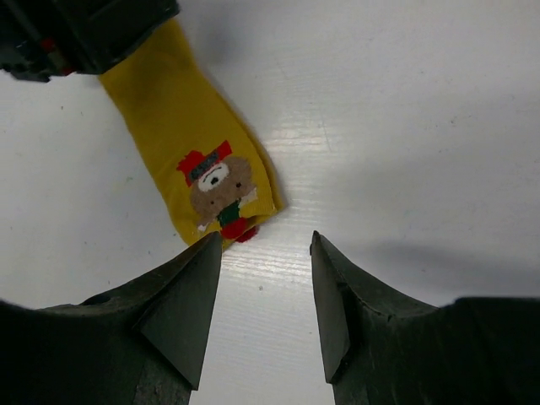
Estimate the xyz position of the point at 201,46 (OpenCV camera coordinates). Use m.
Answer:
(-0.057, -0.116, 0.248)

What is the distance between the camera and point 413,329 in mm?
43

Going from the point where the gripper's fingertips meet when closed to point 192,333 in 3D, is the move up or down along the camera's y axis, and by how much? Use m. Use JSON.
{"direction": "down", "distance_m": 0.023}

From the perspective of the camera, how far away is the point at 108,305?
71 millimetres

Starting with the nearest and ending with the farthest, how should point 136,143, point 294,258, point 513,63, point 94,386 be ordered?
point 94,386 → point 513,63 → point 294,258 → point 136,143

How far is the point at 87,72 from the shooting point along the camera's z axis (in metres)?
0.188

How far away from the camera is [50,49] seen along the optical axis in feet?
0.581

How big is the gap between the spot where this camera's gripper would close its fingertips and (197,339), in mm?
53

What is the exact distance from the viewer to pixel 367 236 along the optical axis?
0.684 feet

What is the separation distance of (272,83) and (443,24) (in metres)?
0.108

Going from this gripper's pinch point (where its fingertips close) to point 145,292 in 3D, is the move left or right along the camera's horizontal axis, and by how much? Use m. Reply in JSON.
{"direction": "left", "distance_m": 0.027}

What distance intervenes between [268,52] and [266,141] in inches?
2.39

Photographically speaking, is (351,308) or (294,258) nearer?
(351,308)

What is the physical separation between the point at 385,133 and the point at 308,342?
0.148 m

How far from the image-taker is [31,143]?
326 millimetres

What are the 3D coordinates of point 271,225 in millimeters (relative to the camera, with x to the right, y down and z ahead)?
(-4, 17, 233)

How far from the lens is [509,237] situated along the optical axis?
0.179 metres

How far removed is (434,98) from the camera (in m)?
0.190

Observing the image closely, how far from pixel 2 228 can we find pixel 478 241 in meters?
0.439

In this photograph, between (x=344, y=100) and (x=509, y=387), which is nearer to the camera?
(x=509, y=387)

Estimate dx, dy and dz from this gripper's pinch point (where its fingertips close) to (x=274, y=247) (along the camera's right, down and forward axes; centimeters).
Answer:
(0.4, 1.4, 8.4)

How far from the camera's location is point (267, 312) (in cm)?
23.8

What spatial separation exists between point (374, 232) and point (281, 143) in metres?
0.085

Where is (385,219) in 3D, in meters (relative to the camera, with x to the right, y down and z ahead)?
(0.067, 0.012, 0.204)

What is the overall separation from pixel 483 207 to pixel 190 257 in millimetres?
163

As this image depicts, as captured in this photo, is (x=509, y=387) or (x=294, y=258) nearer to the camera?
(x=509, y=387)

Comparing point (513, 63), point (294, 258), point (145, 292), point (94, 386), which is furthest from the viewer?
point (294, 258)
